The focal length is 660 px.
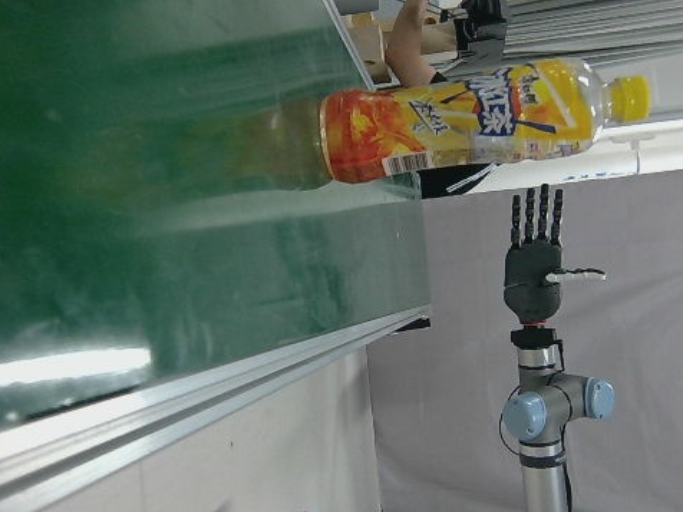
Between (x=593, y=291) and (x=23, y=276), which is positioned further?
(x=593, y=291)

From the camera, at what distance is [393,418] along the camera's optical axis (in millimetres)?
1710

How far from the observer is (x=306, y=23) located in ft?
1.419

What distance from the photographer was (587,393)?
3.900ft

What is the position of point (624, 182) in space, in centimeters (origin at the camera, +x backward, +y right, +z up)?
(-160.3, 69.8, 18.0)

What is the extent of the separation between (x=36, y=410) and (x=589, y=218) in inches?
64.40

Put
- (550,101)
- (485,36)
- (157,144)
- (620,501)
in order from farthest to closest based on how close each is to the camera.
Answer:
(485,36)
(620,501)
(550,101)
(157,144)

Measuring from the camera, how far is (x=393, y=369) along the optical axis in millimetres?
1714

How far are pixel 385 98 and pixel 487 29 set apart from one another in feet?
5.670

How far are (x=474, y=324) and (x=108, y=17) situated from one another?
1.558 metres

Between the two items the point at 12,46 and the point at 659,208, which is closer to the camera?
the point at 12,46

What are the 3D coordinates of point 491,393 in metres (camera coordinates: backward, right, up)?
(-1.654, 0.380, -0.349)

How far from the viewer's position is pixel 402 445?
5.583 feet

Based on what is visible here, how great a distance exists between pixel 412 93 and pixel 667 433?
1442 mm

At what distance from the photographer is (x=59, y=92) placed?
156 mm

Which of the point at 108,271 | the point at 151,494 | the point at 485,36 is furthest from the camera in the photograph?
the point at 485,36

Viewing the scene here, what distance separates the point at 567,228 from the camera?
1634 mm

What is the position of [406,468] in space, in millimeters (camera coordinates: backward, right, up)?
(-1697, 169, -551)

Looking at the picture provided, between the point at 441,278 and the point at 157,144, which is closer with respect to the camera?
the point at 157,144

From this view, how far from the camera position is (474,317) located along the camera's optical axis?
65.69 inches

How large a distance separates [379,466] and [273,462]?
0.869 metres

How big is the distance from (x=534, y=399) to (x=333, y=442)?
0.385m

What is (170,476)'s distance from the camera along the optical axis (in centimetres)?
62.5
